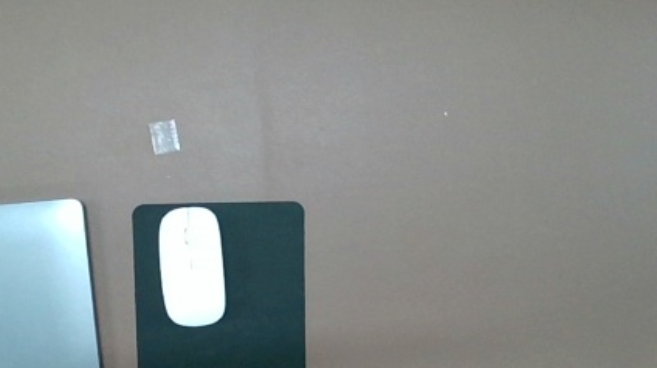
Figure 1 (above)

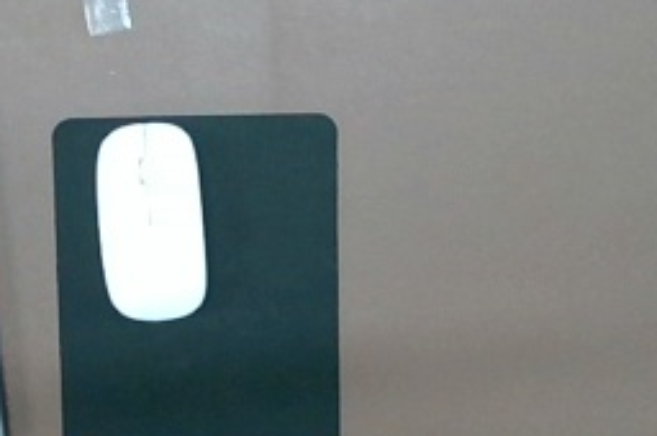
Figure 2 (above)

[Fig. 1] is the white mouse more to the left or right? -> left
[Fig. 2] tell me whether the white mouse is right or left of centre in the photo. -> left
